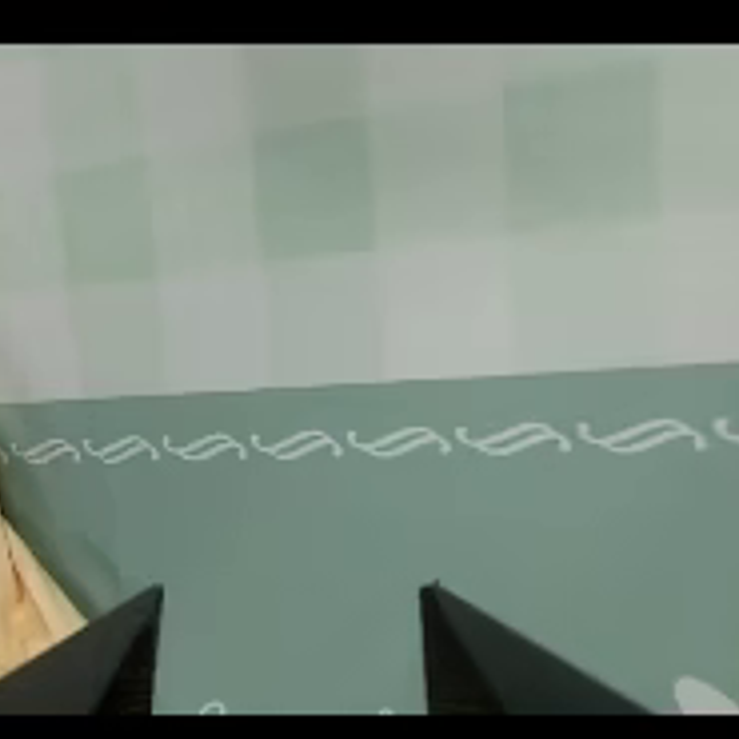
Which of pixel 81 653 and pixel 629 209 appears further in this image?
pixel 629 209

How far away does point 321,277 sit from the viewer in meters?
0.287

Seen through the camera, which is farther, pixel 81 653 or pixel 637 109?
pixel 637 109

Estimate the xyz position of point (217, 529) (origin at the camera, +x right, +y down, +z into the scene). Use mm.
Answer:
(-52, 55, 308)

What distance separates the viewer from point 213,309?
30.2 centimetres

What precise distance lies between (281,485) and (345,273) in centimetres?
7.2

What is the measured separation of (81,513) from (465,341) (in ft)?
0.514

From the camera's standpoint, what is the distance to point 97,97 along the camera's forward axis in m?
0.309

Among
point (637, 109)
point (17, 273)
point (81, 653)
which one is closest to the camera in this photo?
point (81, 653)

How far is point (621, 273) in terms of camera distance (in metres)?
0.258

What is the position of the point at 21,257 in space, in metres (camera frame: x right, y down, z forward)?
(-0.127, -0.041, 0.328)

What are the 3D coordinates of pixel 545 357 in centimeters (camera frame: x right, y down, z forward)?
(4.9, -0.3, 26.6)

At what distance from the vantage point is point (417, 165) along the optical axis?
0.273 m

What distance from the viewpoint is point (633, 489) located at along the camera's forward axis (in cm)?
26.0

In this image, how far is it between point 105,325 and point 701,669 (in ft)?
0.710

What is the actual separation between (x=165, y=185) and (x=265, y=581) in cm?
13.6

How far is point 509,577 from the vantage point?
0.273 metres

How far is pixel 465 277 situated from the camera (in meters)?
0.272

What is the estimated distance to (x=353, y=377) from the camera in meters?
0.286

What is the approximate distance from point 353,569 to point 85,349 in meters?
0.124

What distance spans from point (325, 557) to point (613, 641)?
0.090 metres

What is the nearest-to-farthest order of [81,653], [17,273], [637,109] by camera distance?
1. [81,653]
2. [637,109]
3. [17,273]
